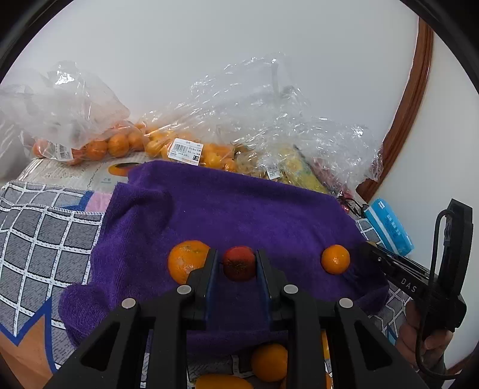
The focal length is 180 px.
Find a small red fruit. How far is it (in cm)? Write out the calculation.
Location: (238, 259)
Opposite edges: (238, 246), (239, 281)
Size in the image = sqrt((239 - 238)^2 + (281 - 246)^2) = 35 px
True size ≈ 2.2 cm
Depth = focal length * true size / size in the image = 180 * 2.2 / 35 = 11.3 cm
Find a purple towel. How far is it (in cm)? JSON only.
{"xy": [168, 203], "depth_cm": 20.6}
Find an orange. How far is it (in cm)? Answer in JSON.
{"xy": [187, 257], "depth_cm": 13.9}
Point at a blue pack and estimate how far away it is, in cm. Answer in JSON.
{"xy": [383, 226], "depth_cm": 32.4}
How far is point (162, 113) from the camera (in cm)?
27.2
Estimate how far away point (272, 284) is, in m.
0.080
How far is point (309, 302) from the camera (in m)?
0.065
